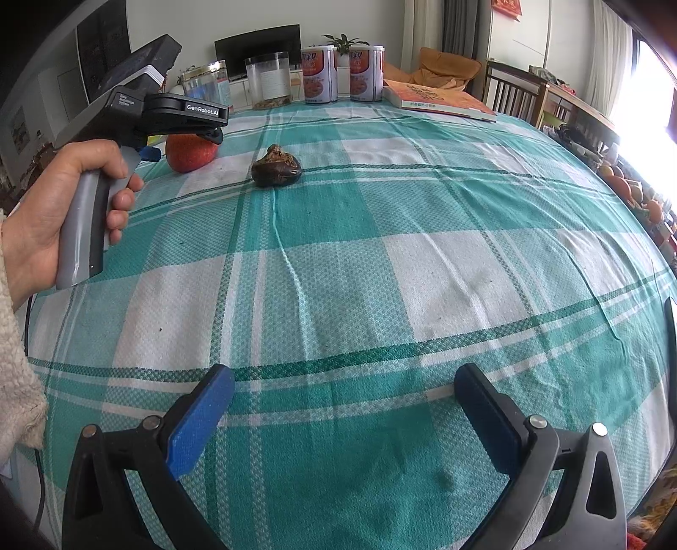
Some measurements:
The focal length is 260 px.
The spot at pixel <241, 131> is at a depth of 0.311 metres.
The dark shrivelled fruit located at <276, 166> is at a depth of 0.182 metres.
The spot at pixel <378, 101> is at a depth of 0.398 metres.
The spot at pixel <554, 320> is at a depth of 0.122 metres.
